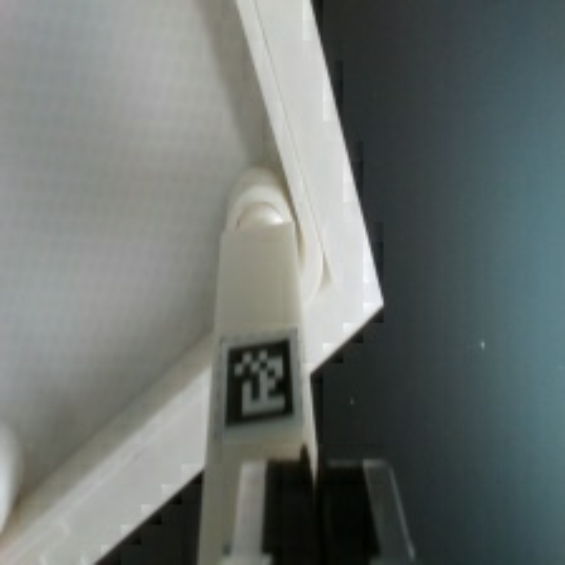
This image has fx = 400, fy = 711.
**Give me the range from the camera to point (435,165). Report lengths in centimeters. Round it. Answer in JSON.**
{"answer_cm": 22}

**Find the depth of point (29,475). Report lengths in centimeters. Round it. Answer in JSON.**
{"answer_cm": 22}

**Which is the more faraway one, point (530,266) or point (180,64)? Answer in JSON.**
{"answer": "point (530,266)"}

**How much distance separates the camera from point (513,215) (centimeters)? Round it. Answer in JSON.**
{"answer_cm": 24}

**Of point (329,172) and point (462,258), which lies nearer to the camera? Answer in JSON.**
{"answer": "point (329,172)"}

